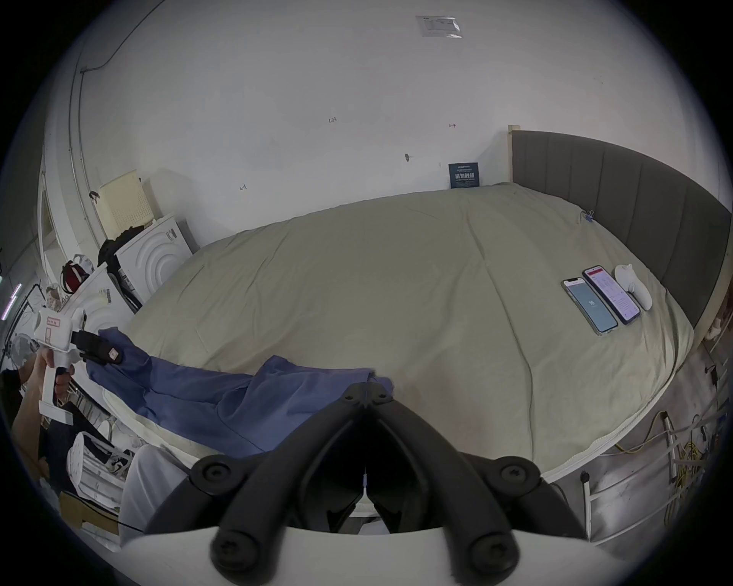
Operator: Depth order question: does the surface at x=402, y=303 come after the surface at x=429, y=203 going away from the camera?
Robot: No
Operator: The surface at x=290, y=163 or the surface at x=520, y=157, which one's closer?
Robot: The surface at x=520, y=157
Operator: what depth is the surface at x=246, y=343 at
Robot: 38 centimetres
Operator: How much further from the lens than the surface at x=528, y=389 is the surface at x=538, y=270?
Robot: 15 centimetres
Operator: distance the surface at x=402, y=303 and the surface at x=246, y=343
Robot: 31 centimetres
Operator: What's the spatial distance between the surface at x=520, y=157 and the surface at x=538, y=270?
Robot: 82 centimetres
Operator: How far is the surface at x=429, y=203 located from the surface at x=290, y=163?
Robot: 80 centimetres
